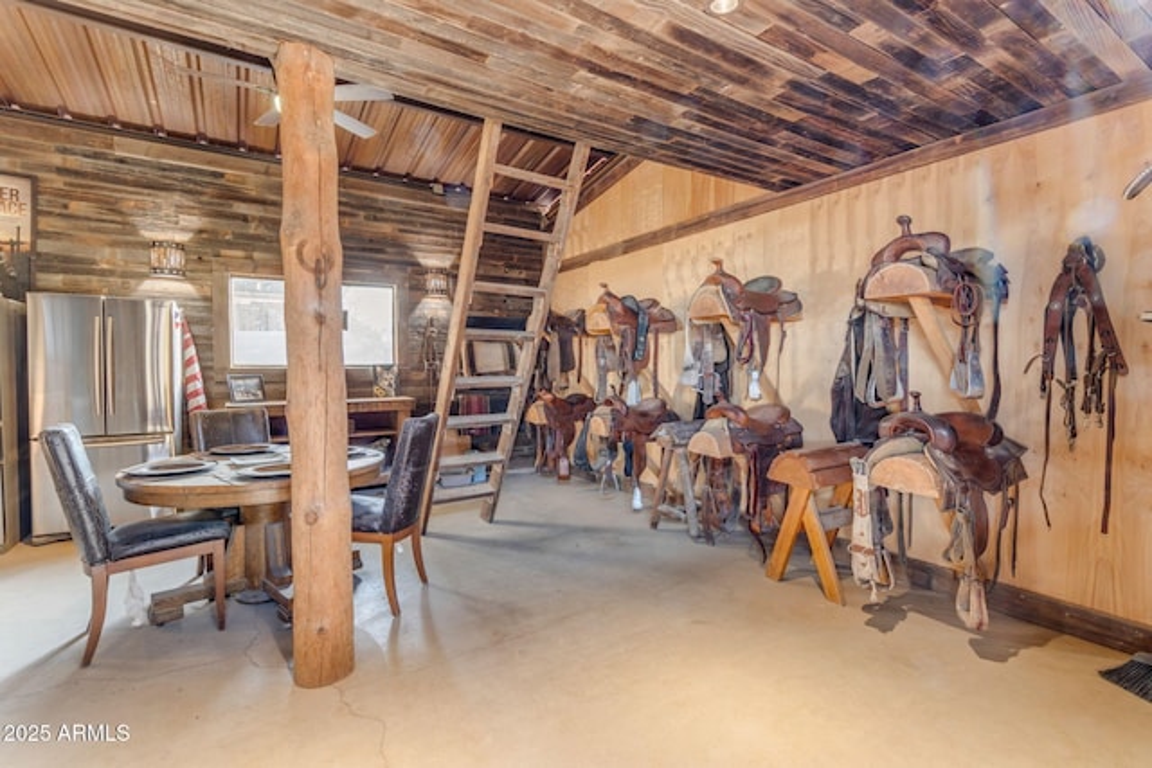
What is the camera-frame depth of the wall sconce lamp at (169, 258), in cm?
498.0
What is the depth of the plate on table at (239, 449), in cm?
332.0
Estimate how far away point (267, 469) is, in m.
2.635
